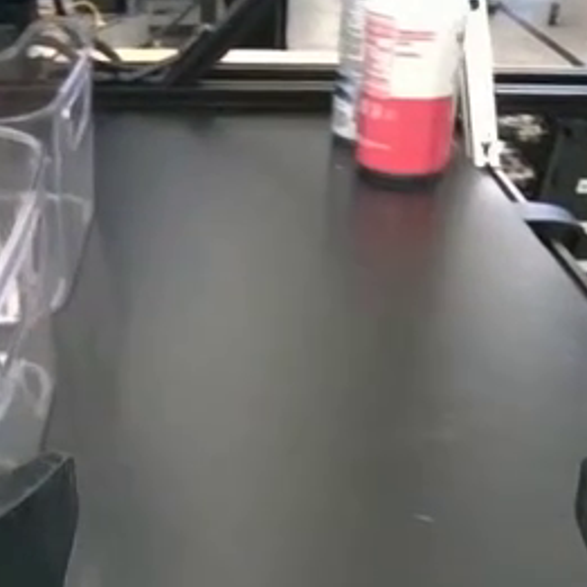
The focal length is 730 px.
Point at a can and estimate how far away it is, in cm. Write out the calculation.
Position in the image: (417, 5)
Edge pixels: (364, 72), (458, 79)
Span in pixels = √((458 − 364)² + (79 − 72)²) = 94 px
Actual span ≈ 6.3 cm
Depth = focal length × actual span ÷ span in pixels = 730 × 6.3 ÷ 94 = 48.9 cm
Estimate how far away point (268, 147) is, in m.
0.56
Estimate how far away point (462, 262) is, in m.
0.44
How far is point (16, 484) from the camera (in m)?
0.09
